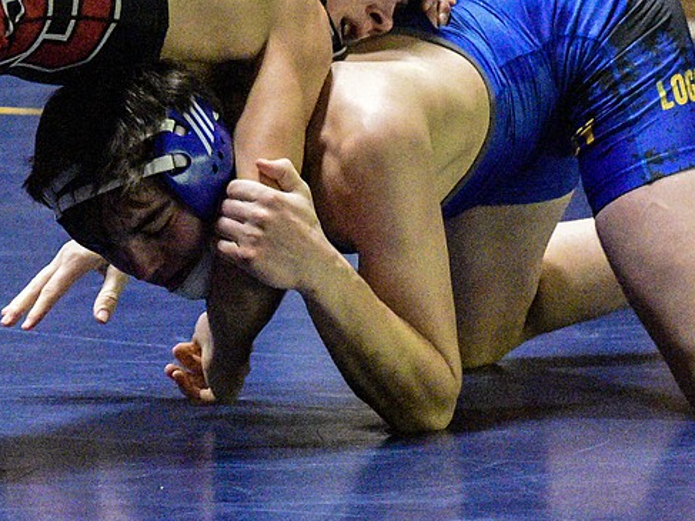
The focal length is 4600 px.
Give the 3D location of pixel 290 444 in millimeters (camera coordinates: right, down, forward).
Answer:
(-69, 223, 5581)

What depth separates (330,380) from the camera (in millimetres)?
6305

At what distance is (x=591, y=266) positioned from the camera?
6783mm

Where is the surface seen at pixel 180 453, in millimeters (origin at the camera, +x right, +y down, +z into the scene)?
(-199, 229, 5478)

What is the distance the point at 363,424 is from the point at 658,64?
0.69m

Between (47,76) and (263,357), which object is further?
(263,357)

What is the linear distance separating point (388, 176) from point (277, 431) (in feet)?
1.52

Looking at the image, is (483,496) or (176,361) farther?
(176,361)

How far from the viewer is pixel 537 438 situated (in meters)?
5.62

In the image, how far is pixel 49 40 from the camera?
527 centimetres

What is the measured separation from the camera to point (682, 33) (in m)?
6.26

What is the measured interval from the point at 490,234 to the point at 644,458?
41.0 inches

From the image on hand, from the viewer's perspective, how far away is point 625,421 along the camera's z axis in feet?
19.1

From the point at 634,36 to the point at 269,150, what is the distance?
3.30 feet

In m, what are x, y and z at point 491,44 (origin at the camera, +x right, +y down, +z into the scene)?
(0.19, -0.28, 6.07)

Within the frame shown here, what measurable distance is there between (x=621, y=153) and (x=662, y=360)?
56 centimetres

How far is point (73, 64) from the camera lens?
537 cm

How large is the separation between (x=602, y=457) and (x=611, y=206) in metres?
0.63

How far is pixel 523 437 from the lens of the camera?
5.64m

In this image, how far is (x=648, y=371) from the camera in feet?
21.0
